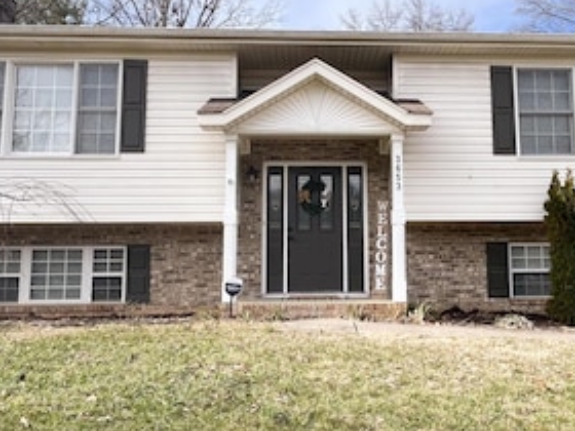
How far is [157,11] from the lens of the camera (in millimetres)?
20337

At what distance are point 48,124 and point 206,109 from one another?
2.64 m

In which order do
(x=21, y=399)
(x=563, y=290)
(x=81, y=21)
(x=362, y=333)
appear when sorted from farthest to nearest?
(x=81, y=21)
(x=563, y=290)
(x=362, y=333)
(x=21, y=399)

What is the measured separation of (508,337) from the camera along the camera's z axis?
267 inches

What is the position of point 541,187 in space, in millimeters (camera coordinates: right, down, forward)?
(4112, -450, 8946)

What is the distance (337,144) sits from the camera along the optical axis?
31.9 feet

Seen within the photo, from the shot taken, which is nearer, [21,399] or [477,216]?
[21,399]

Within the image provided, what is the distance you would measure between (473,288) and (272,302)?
11.0 ft

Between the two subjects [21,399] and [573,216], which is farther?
[573,216]

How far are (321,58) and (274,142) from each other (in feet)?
5.35

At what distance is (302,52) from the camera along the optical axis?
31.1 feet

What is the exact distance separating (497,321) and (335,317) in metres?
2.39

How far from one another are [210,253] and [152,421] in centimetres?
568

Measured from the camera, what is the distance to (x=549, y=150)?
9108mm

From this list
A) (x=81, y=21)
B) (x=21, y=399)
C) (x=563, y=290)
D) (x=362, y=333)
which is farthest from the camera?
(x=81, y=21)

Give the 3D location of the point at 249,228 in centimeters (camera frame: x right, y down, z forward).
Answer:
(-58, 21, 972)

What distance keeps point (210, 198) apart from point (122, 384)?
4737mm

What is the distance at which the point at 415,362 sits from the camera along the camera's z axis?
538 centimetres

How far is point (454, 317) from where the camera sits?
8650mm

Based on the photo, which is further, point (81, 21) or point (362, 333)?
point (81, 21)

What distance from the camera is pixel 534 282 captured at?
941 centimetres

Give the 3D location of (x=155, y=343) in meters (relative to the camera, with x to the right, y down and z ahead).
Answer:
(-1.32, 1.31, 6.13)

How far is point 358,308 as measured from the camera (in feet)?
27.5
